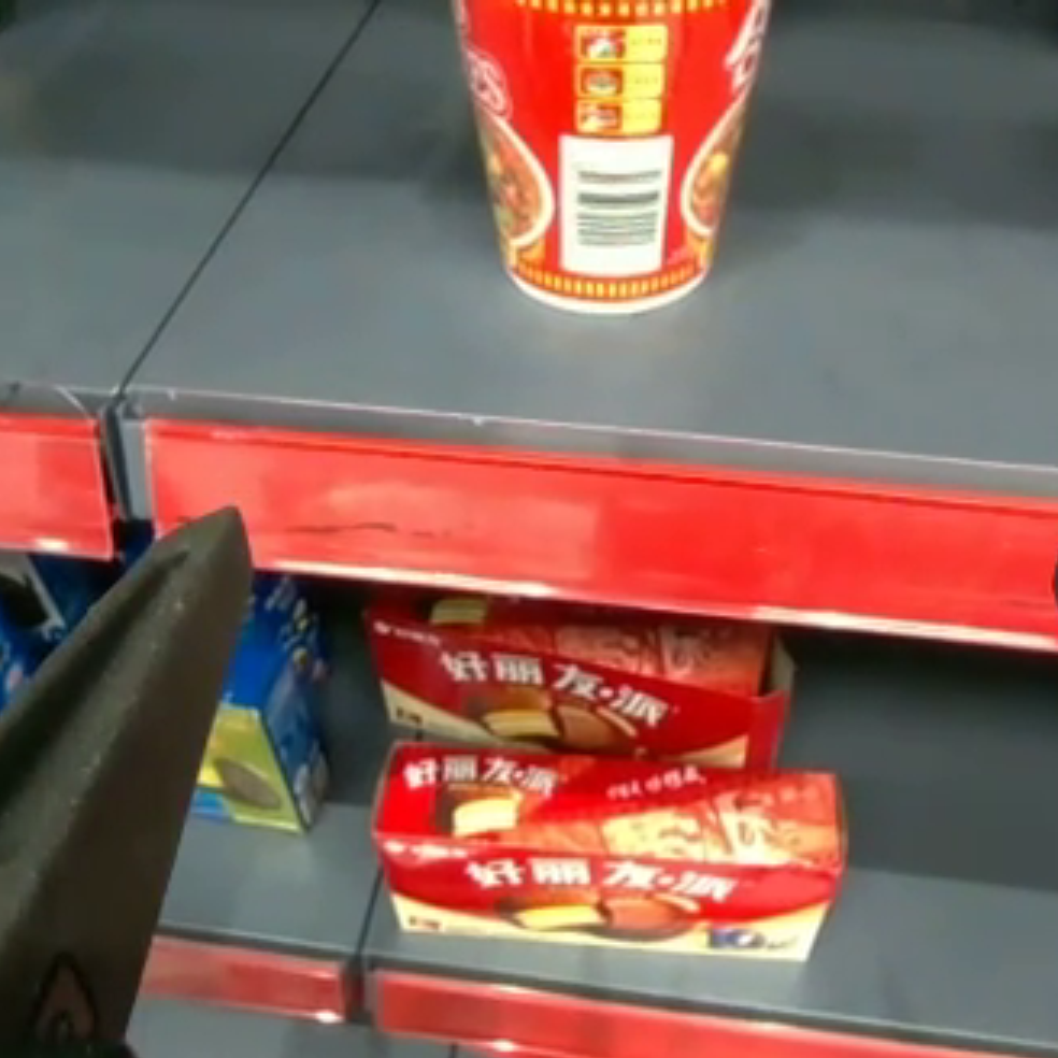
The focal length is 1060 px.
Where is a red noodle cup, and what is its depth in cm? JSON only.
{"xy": [608, 79], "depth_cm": 25.8}
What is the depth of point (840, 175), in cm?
37.2
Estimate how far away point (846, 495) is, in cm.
26.9
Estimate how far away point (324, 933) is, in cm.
61.5
